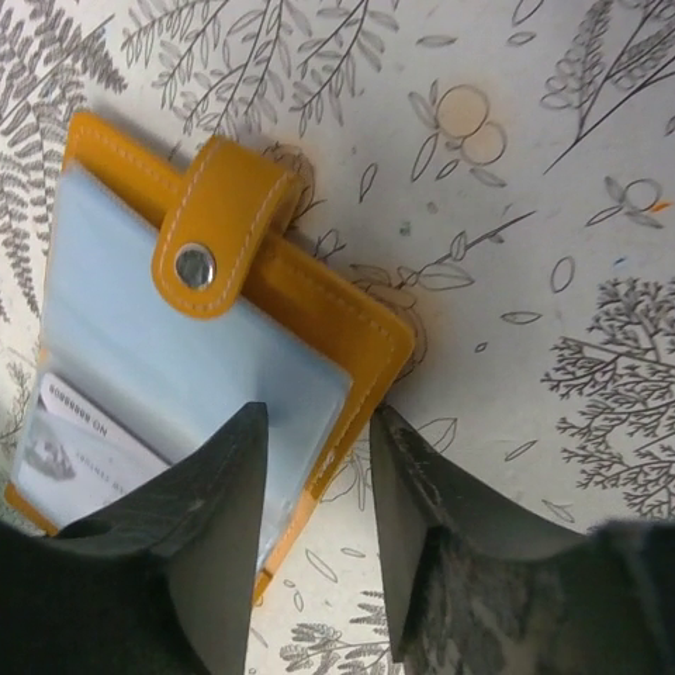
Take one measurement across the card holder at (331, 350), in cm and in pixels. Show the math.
True size: about 9.7 cm
Edge pixels: (65, 175), (345, 454)
Apparent size = sqrt((345 - 65)^2 + (454 - 175)^2) = 395 px
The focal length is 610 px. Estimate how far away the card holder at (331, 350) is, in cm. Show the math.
Distance from the camera = focal length * true size / apparent size = 610 * 9.7 / 395 = 15.0 cm
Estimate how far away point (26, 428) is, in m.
0.195
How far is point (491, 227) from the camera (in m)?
0.123
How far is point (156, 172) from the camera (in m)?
0.145
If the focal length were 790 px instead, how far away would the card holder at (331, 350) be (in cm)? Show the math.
Distance from the camera = focal length * true size / apparent size = 790 * 9.7 / 395 = 19.4 cm
